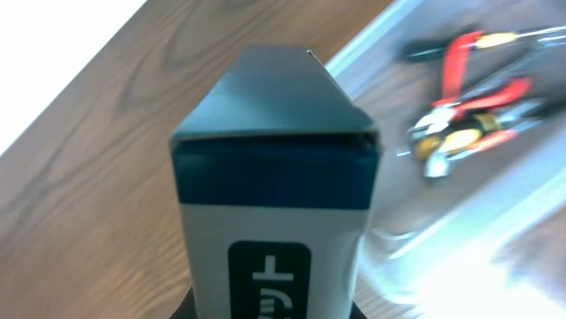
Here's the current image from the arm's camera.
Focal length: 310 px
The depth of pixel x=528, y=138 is 30.2 centimeters.
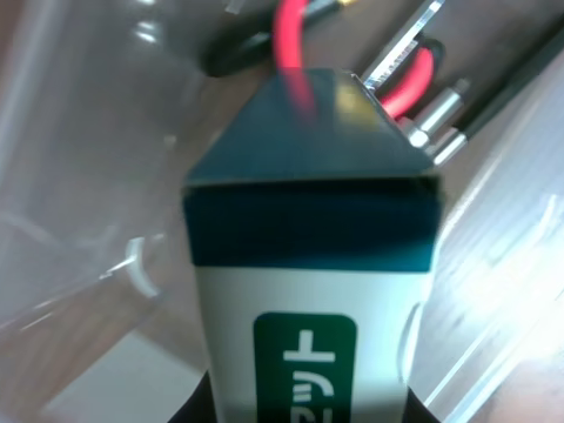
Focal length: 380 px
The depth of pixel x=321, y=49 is 19.8 centimeters.
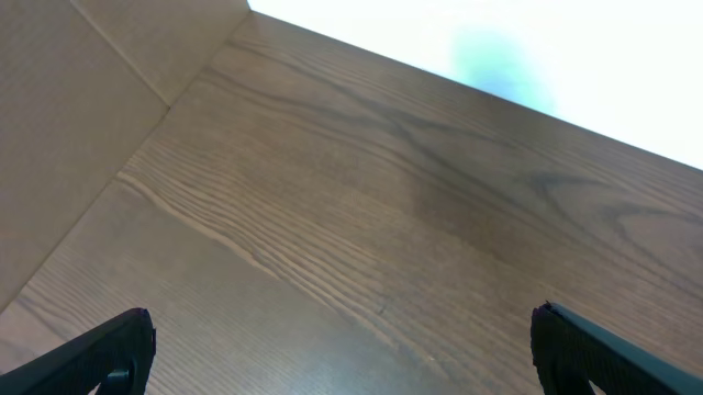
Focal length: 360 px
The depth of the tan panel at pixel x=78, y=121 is 43.7 centimeters.
